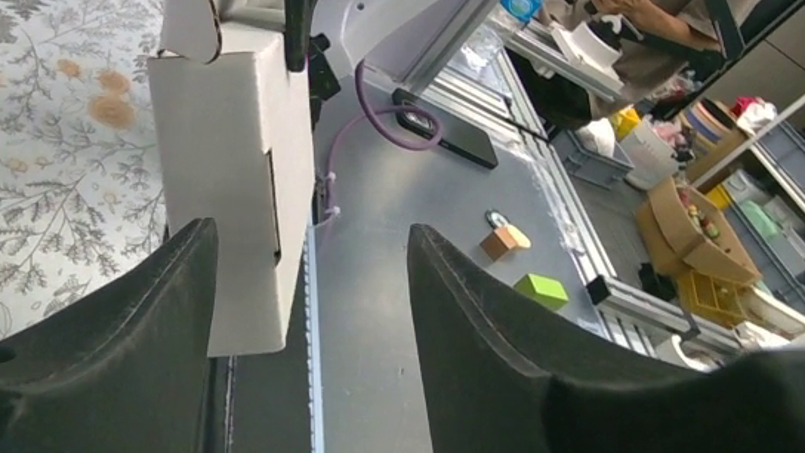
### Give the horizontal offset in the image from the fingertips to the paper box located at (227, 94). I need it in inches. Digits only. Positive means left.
0.8

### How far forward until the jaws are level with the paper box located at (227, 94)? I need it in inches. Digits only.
1.0

